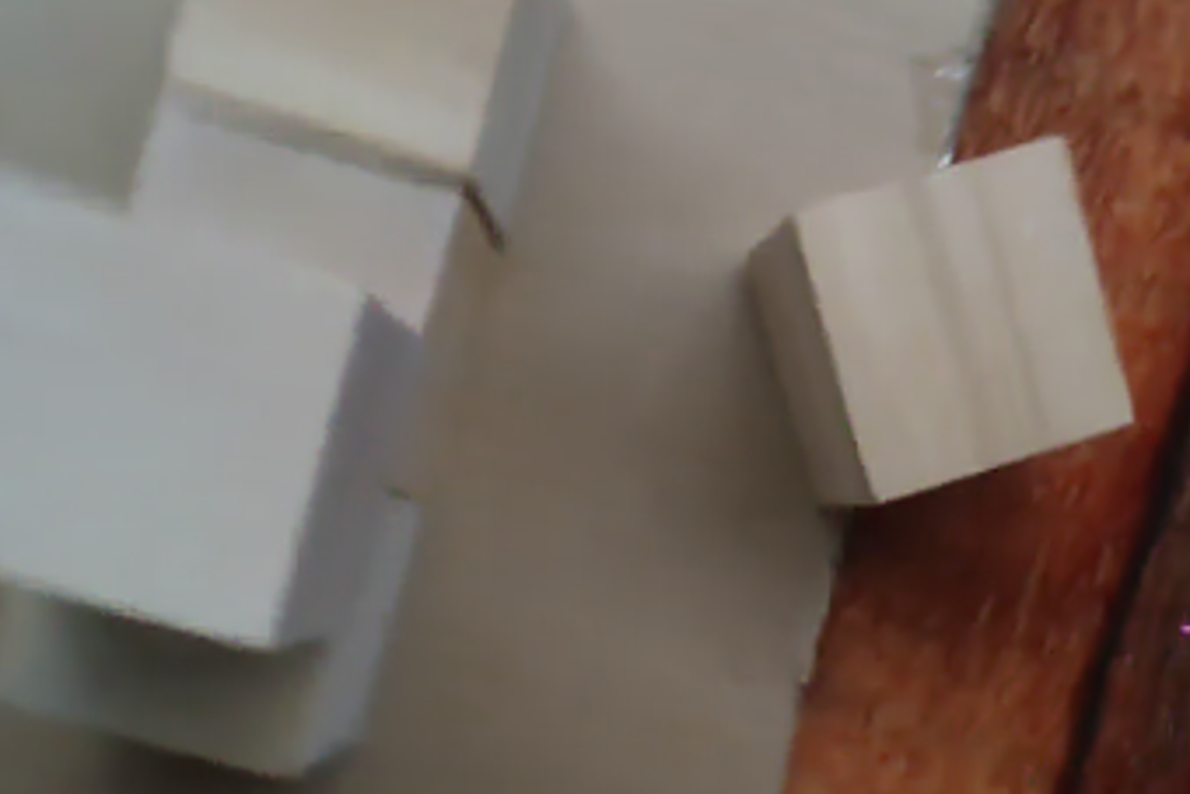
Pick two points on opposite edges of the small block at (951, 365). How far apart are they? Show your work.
True span ≈ 5.9 cm
Endpoints: (900, 183), (981, 469)
Apparent span = √((981 - 900)² + (469 - 183)²) = 297 px
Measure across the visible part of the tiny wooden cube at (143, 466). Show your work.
True span ≈ 6.0 cm
Endpoints: (103, 608), (210, 238)
Apparent span = √((210 - 103)² + (608 - 238)²) = 385 px
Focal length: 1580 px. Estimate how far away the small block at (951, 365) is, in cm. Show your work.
Distance = focal length × true span / apparent span = 1580 × 5.9 / 297 = 31.4 cm
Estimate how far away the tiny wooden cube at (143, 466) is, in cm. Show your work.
Distance = focal length × true span / apparent span = 1580 × 6.0 / 385 = 24.6 cm
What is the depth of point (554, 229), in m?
0.368
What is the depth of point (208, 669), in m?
0.307
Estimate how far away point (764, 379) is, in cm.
37.1
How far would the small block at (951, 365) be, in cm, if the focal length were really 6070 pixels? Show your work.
Distance = focal length × true span / apparent span = 6070 × 5.9 / 297 = 120.6 cm
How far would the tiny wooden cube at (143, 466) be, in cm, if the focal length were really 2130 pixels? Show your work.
Distance = focal length × true span / apparent span = 2130 × 6.0 / 385 = 33.2 cm
